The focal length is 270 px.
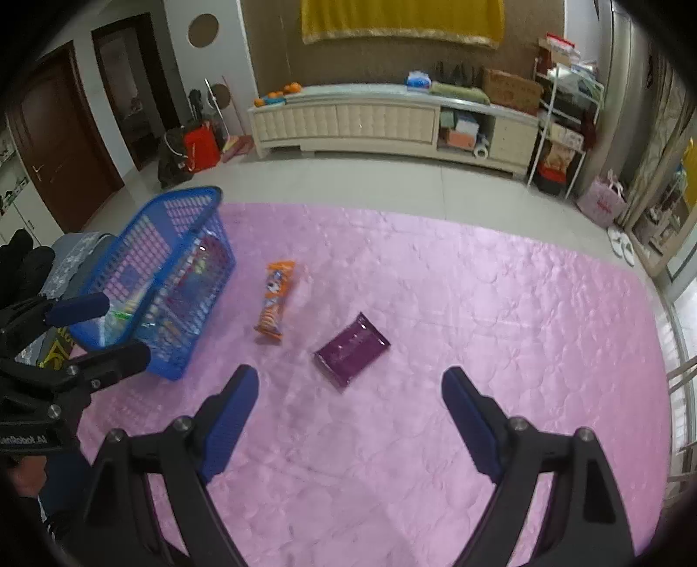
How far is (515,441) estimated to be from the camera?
6.1cm

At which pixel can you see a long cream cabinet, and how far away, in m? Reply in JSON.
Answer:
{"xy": [392, 124], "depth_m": 1.231}

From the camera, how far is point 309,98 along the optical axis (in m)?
1.172

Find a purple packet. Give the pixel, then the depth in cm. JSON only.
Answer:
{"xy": [352, 348], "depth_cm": 29.8}

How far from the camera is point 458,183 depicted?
123.1cm

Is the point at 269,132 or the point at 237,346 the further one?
the point at 269,132

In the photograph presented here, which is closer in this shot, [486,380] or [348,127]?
[486,380]

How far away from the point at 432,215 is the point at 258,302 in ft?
3.195

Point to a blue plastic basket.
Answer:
(174, 244)

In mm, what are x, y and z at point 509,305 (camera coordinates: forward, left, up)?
(316, -219, -11)

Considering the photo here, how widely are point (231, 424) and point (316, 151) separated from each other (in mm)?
1726

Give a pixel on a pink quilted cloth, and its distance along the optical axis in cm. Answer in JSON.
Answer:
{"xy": [479, 327], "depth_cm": 30.3}

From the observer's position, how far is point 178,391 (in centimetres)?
27.4

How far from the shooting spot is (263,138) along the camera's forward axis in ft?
4.676

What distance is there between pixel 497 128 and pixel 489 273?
4.205ft

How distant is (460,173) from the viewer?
1.291 metres

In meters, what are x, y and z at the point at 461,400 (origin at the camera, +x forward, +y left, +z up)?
(0.090, -0.043, -0.040)

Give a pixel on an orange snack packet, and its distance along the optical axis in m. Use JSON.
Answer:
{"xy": [275, 301], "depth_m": 0.317}

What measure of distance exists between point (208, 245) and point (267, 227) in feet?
0.484

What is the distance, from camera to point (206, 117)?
141.6cm

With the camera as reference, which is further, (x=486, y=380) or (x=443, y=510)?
(x=486, y=380)

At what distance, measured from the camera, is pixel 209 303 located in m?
0.338
